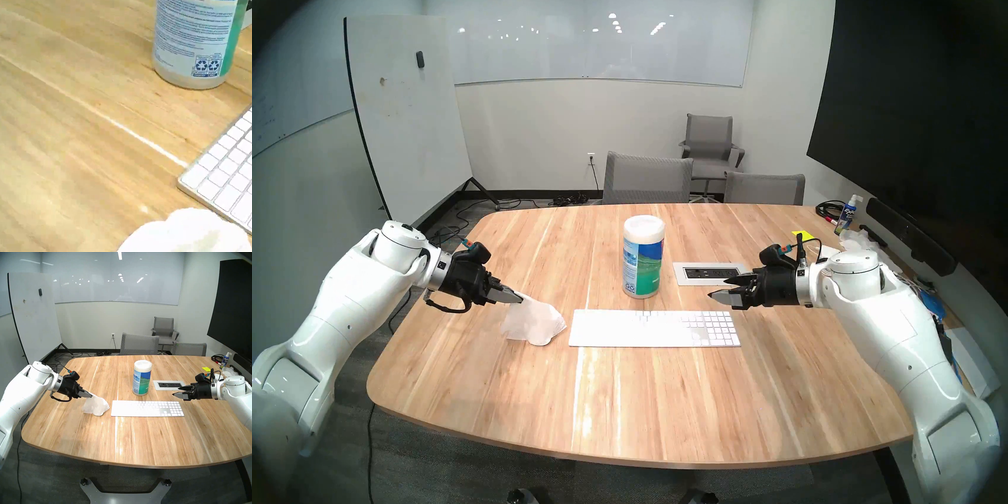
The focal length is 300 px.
| viewer distance to point (206,96) | 0.383 meters |
| point (73,178) depth value | 0.292 meters |
| farther-by point (38,0) vs point (161,36) | 0.211 meters |
| closer to camera (point (162,19) vs point (1,170)) | Point (1,170) |
